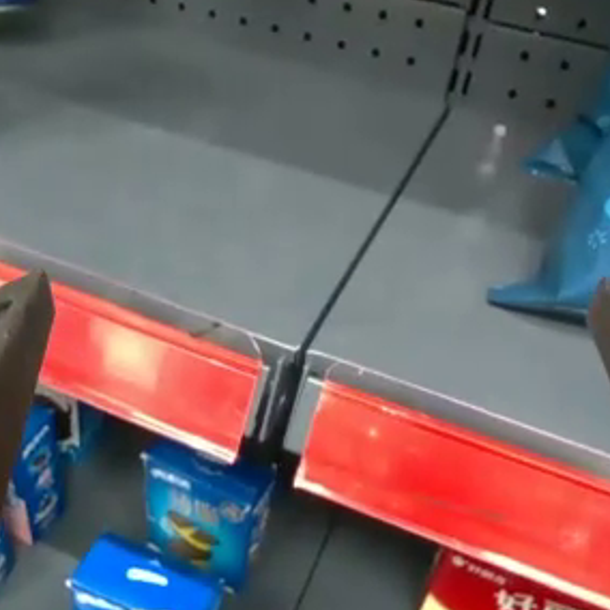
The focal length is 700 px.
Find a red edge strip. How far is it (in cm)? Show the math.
Pixel: (458, 488)
Edges: (503, 553), (538, 459)
Apparent size = √((538 − 503)² + (553 − 459)²) = 100 px
Real size ≈ 3.6 cm
Depth = focal length × real size ÷ apparent size = 700 × 3.6 ÷ 100 = 25.2 cm
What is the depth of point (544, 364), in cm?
26.5
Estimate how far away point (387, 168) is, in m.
0.381
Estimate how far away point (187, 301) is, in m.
0.271
